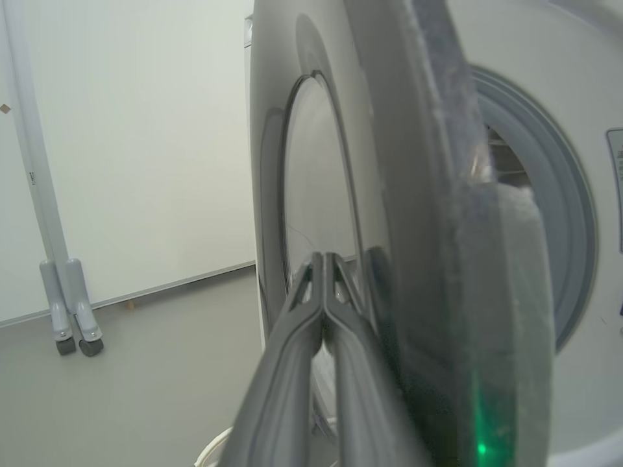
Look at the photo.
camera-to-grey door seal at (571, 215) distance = 19.7 cm
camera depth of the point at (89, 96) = 84.9 cm
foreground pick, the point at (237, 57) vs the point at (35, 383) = the point at (35, 383)
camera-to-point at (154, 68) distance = 91.7 cm
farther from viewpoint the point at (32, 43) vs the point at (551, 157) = the point at (32, 43)
